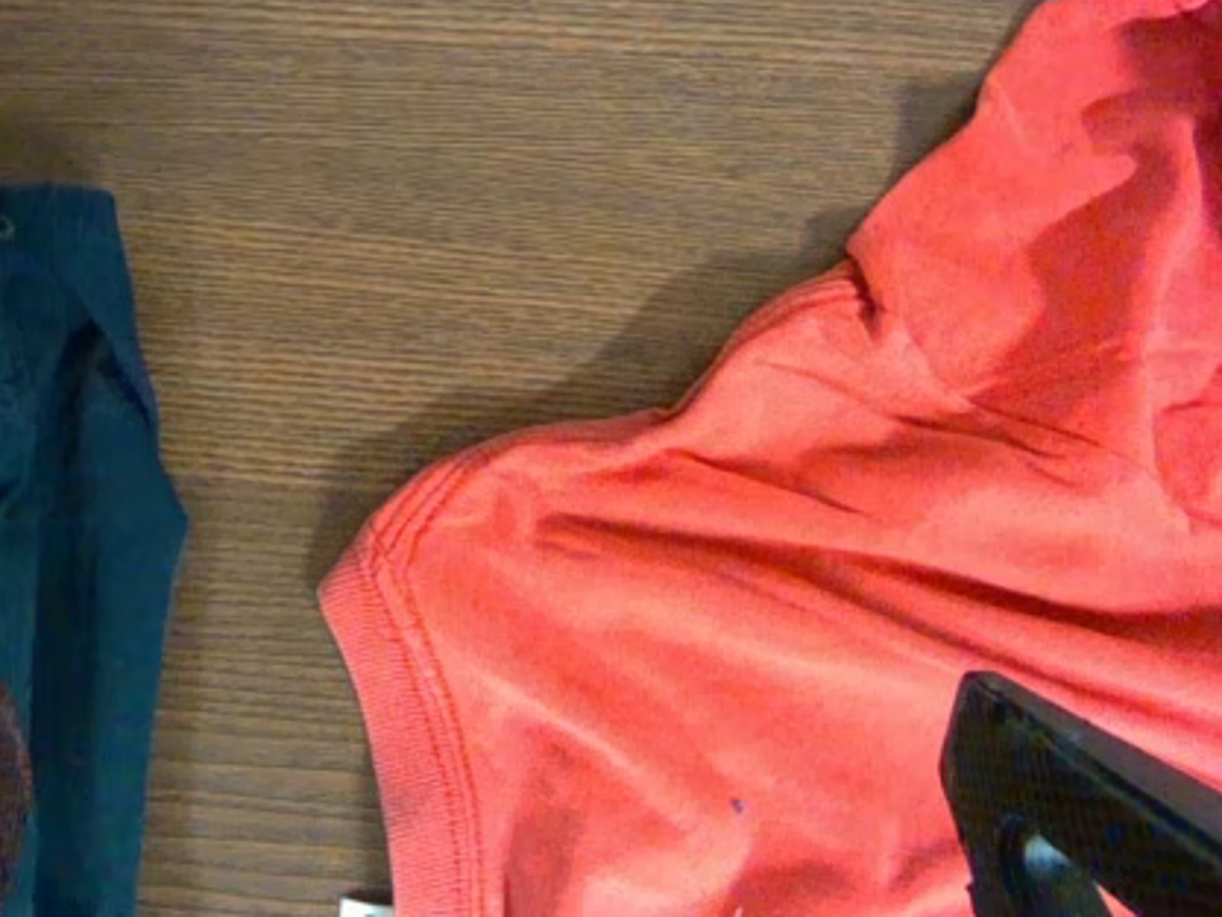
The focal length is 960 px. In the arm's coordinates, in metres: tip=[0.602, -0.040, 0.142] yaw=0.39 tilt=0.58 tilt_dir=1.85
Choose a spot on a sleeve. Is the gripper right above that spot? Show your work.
Sleeve: pixel (1135, 156)
Spot straight below the gripper: (447, 597)
Gap right in the picture ≈ 0.183 m
Gap up in the picture ≈ 0.116 m
Picture right, in the arm's axes = (cos(yaw), sin(yaw)) = (cos(0.39), sin(0.39)) = (0.925, 0.380)
Picture up, in the arm's axes = (-sin(yaw), cos(yaw)) = (-0.380, 0.925)
Move = gap right · picture right + gap up · picture up = 0.183 · (0.925, 0.380) + 0.116 · (-0.380, 0.925) = (0.125, 0.177) m
Goal = tip + move = (0.602, -0.040) + (0.125, 0.177) = (0.727, 0.137) m
Length of the move = √(0.125² + 0.177²) = 0.217 m
Lined up (within 0.02 m)? 0.217 ≥ 0.02, so no
